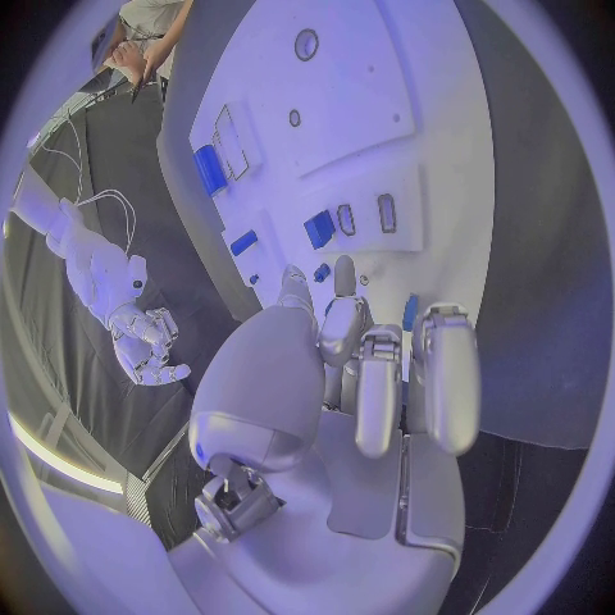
Depth estimate for the surface at (264, 292), please. Report lengths in mm. 351
Could you check which is nearer to the camera, the surface at (385, 309) or the surface at (458, 228)? surface at (458, 228)
Is the camera more than 200 mm away from the surface at (436, 205)? Answer yes or no. no
what is distance of the surface at (420, 247) to the camera
Report lengths in mm. 112
Compute the depth of the surface at (238, 195) in camera coordinates. Report lengths in mm. 225
Camera distance of the surface at (204, 301)? Report lengths in mm. 1019
